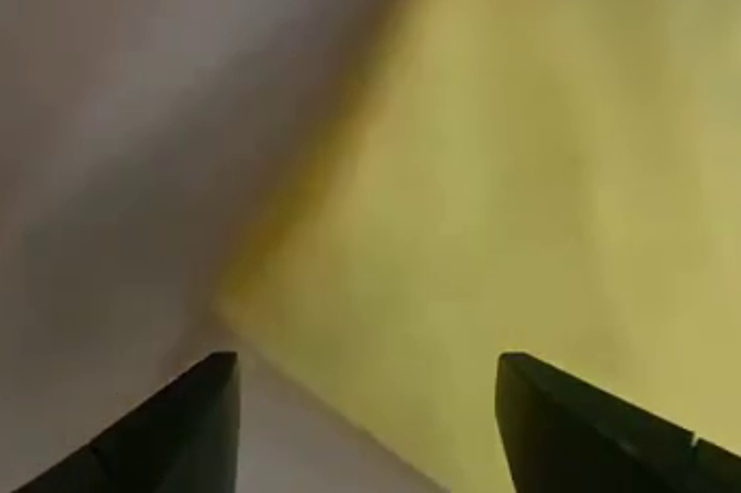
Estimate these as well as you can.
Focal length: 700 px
Q1. I need the approach-axis distance from the fingertips to the soft yellow microfiber towel near column 649, row 181. Give it in centimetres. Just the number.
A1. 7.6

Q2. Horizontally speaking, is the soft yellow microfiber towel near column 649, row 181 right of the tool tip?
A2. Yes.

Q3. Seen from my wrist camera, is the soft yellow microfiber towel near column 649, row 181 above or below my line, and how far in centimetres?
A3. up: 1.3

